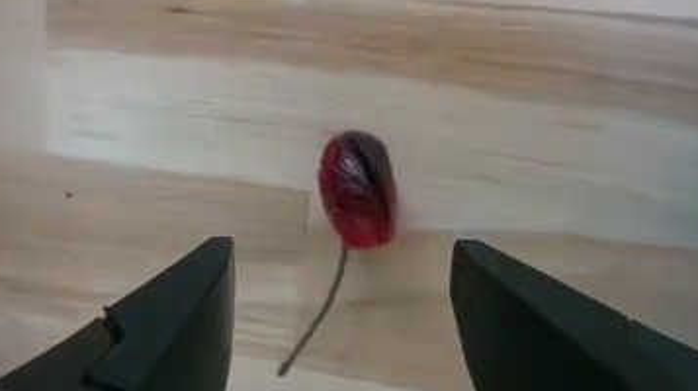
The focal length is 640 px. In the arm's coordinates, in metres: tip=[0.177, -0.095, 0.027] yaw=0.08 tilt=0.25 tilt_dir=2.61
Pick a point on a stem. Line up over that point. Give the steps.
Stem: at (341, 270)
Where the gripper would land: (357, 230)
Offset right in the image ≈ -0.005 m
Offset up in the image ≈ -0.016 m
Image right, in the arm's axes = (cos(yaw), sin(yaw)) = (cos(0.08), sin(0.08)) = (0.997, 0.080)
Image up, in the arm's axes = (-sin(yaw), cos(yaw)) = (-0.080, 0.997)
Move = offset right · image right + offset up · image up = -0.005 · (0.997, 0.080) + (-0.016) · (-0.080, 0.997) = (-0.004, -0.016) m
New position = tip + move = (0.177, -0.095) + (-0.004, -0.016) = (0.173, -0.111) m
Length of the move = √((-0.004)² + (-0.016)²) = 0.016 m
Lined up before moving (within 0.02 m)? 0.016 < 0.02, so yes
